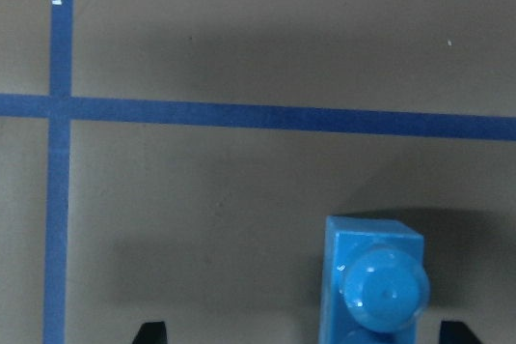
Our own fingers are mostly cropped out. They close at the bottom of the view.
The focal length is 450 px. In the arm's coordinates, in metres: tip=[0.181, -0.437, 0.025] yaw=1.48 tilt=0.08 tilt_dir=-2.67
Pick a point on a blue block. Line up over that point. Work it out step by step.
Blue block: at (375, 279)
Spot straight below the gripper: (304, 305)
Gap right in the picture ~ 0.019 m
Gap up in the picture ~ 0.028 m
Picture right, in the arm's axes = (cos(yaw), sin(yaw)) = (cos(1.48), sin(1.48)) = (0.091, 0.996)
Picture up, in the arm's axes = (-sin(yaw), cos(yaw)) = (-0.996, 0.091)
Move = gap right * picture right + gap up * picture up = 0.019 * (0.091, 0.996) + 0.028 * (-0.996, 0.091) = (-0.026, 0.021) m
Goal = tip + move = (0.181, -0.437) + (-0.026, 0.021) = (0.155, -0.416) m
Length of the move = sqrt((-0.026)**2 + 0.021**2) = 0.033 m
Already lined up (within 0.02 m)? 0.033 >= 0.02, so no
